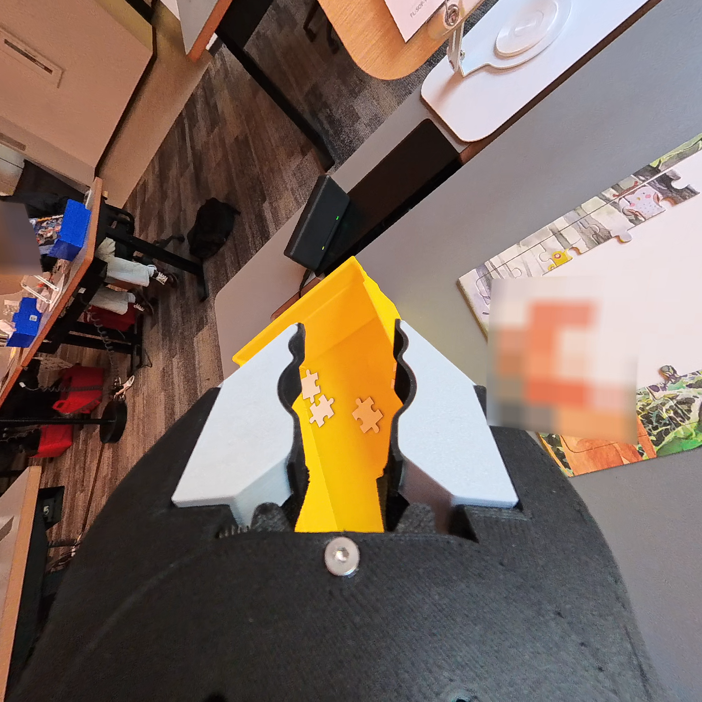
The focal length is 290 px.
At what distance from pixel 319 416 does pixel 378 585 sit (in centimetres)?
37.1

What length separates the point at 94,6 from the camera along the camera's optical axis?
163.95 inches

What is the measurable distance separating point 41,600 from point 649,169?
5.717ft

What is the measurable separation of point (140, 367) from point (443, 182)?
119.20 inches

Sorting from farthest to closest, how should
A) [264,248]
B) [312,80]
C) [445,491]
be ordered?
[312,80] > [264,248] > [445,491]

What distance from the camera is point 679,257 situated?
231mm

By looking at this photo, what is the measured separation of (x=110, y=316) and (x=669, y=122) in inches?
140.85

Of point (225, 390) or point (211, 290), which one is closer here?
point (225, 390)

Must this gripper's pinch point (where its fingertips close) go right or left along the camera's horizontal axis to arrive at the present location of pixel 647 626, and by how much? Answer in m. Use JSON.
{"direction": "right", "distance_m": 0.205}

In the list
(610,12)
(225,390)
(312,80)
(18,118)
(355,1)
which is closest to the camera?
(225,390)

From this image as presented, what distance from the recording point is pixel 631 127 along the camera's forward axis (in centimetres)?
26.8

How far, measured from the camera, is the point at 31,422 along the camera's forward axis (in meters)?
2.247

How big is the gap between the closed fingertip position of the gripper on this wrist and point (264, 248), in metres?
0.495

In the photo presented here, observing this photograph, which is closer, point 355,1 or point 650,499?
point 650,499

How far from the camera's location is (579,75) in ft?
0.996

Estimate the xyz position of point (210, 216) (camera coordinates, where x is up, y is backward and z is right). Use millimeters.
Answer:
(1009, -2206, -1050)

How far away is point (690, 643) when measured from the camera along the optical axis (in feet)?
0.627

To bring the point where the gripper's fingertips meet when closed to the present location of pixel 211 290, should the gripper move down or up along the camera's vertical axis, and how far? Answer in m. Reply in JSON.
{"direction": "up", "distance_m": 0.434}

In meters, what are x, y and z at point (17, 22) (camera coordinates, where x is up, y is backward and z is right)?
(4.580, -4.106, -4.652)

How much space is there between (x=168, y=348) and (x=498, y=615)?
2.789 metres

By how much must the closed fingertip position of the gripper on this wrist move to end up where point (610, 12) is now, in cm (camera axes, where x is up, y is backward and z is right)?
(32.5, -14.3, 26.1)

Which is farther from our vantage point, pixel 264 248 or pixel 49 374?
pixel 49 374

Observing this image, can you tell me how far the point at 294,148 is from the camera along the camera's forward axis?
192.8cm

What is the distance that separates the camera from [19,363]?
6.782ft

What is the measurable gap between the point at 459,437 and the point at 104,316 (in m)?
3.562

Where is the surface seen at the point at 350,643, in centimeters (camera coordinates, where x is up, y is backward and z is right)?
(-4.1, -4.1, 0.0)

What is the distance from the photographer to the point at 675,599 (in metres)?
0.198
